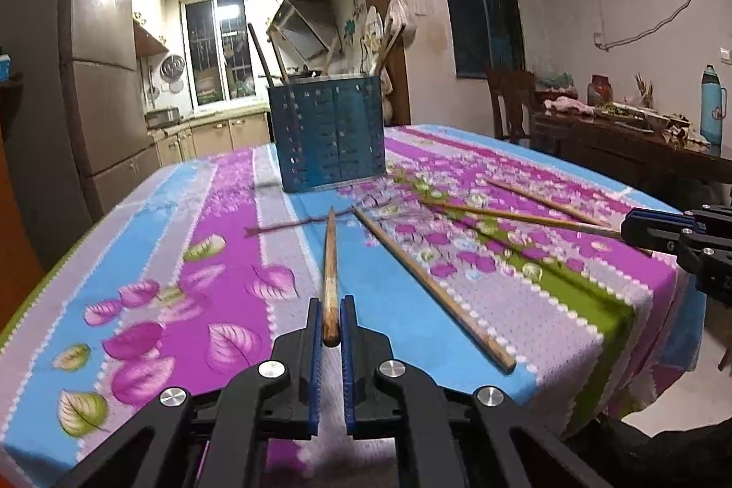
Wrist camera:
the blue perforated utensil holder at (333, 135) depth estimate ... 39.4 centimetres
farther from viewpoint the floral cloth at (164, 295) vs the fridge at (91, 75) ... the fridge
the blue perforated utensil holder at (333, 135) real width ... 14.5 centimetres
